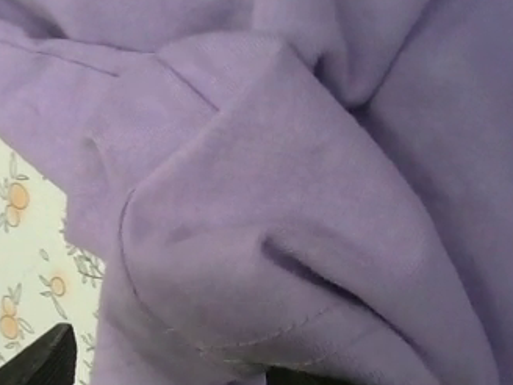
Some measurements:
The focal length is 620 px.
- How much space is there between your fingertips and the cloth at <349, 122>?
- 6.5cm
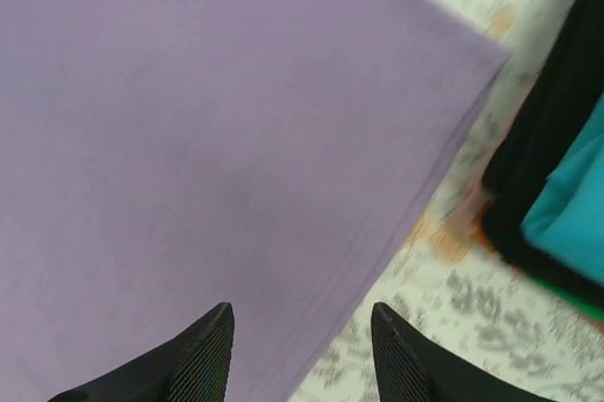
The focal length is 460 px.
- How much space is there between your fingertips and the cloth at <603, 216>?
- 14.7cm
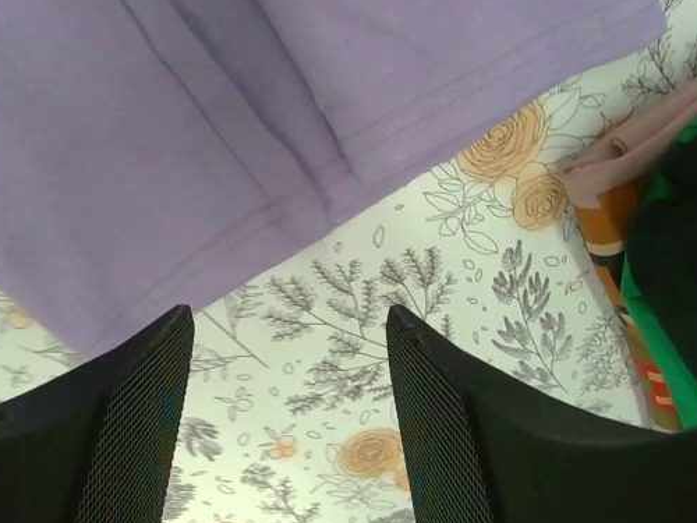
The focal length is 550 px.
- How much space is there between your fingertips and the cloth at <680, 267>?
- 12.9cm
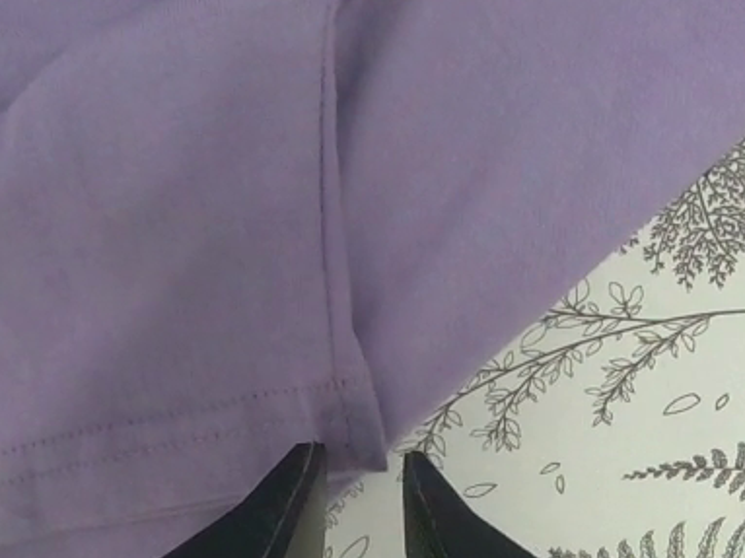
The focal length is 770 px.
- How much space is there between your fingertips and the cloth at <154, 193>?
- 6.3cm
